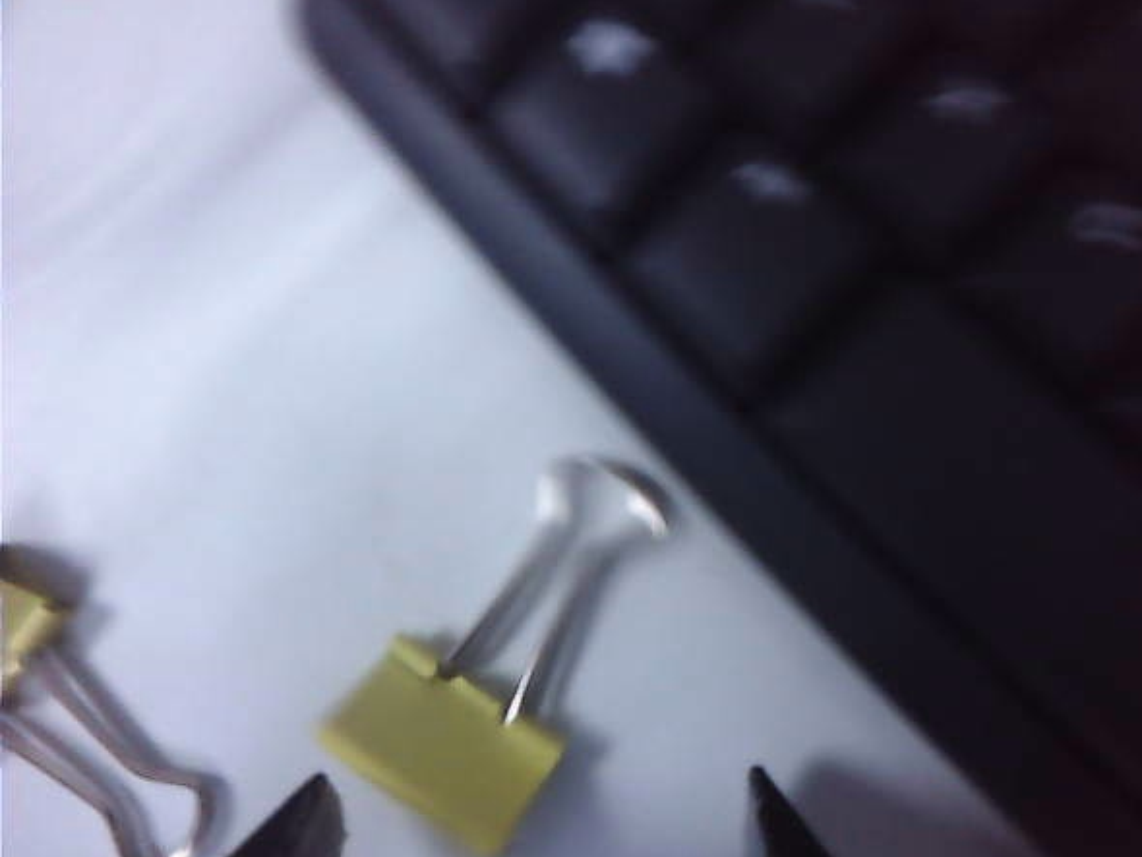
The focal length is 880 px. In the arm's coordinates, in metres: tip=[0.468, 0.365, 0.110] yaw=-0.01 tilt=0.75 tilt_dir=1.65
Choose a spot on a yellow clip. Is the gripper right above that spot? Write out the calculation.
Yellow clip: pixel (450, 743)
Where the gripper would land: (567, 762)
Error right in the image ≈ -0.014 m
Error up in the image ≈ 0.002 m
Image right, in the arm's axes = (cos(yaw), sin(yaw)) = (cos(-0.01), sin(-0.01)) = (1.000, -0.010)
Image up, in the arm's axes = (-sin(yaw), cos(yaw)) = (0.010, 1.000)
Move = error right × image right + error up × image up = -0.014 × (1.000, -0.010) + 0.002 × (0.010, 1.000) = (-0.014, 0.002) m
Goal = tip + move = (0.468, 0.365) + (-0.014, 0.002) = (0.454, 0.367) m
Distance to move = √((-0.014)² + 0.002²) = 0.014 m
Lined up (within 0.02 m)? 0.014 < 0.02, so yes
